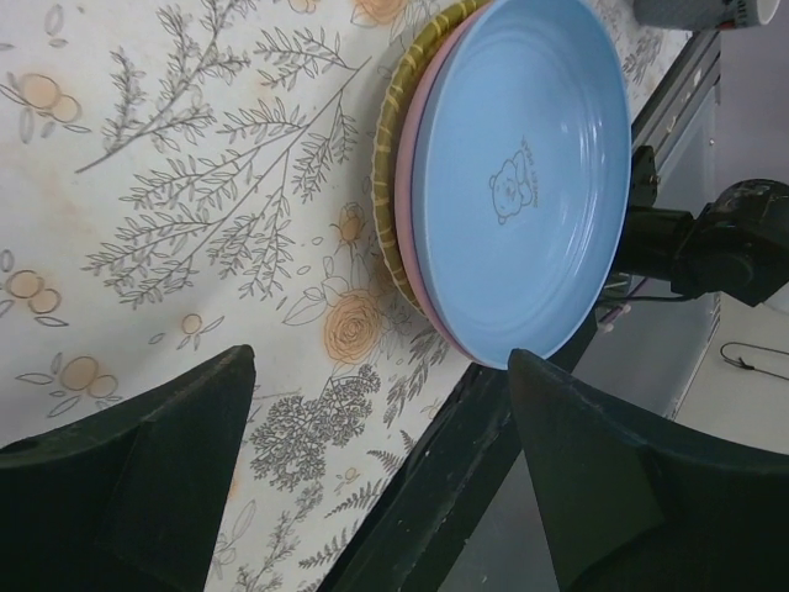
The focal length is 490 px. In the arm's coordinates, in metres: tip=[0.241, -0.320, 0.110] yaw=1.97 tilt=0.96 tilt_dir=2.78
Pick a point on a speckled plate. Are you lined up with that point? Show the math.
Speckled plate: pixel (414, 62)
Where the gripper would land if lowered straight down: (239, 306)
Error right in the picture ≈ 0.075 m
Error up in the picture ≈ 0.106 m
Picture right, in the arm's axes = (cos(yaw), sin(yaw)) = (cos(1.97), sin(1.97)) = (-0.389, 0.921)
Picture up, in the arm's axes = (-sin(yaw), cos(yaw)) = (-0.921, -0.389)
Move = error right × picture right + error up × picture up = 0.075 × (-0.389, 0.921) + 0.106 × (-0.921, -0.389) = (-0.127, 0.028) m
New position = tip + move = (0.241, -0.320) + (-0.127, 0.028) = (0.114, -0.292) m
Distance to move = √((-0.127)² + 0.028²) = 0.130 m
Lined up (within 0.02 m)? 0.130 ≥ 0.02, so no
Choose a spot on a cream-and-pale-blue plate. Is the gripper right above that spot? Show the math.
Cream-and-pale-blue plate: pixel (522, 163)
Where the gripper would land if lowered straight down: (239, 306)
Error right in the picture ≈ 0.163 m
Error up in the picture ≈ 0.064 m
Picture right, in the arm's axes = (cos(yaw), sin(yaw)) = (cos(1.97), sin(1.97)) = (-0.389, 0.921)
Picture up, in the arm's axes = (-sin(yaw), cos(yaw)) = (-0.921, -0.389)
Move = error right × picture right + error up × picture up = 0.163 × (-0.389, 0.921) + 0.064 × (-0.921, -0.389) = (-0.122, 0.125) m
New position = tip + move = (0.241, -0.320) + (-0.122, 0.125) = (0.119, -0.195) m
Distance to move = √((-0.122)² + 0.125²) = 0.175 m
Lined up (within 0.02 m)? 0.175 ≥ 0.02, so no
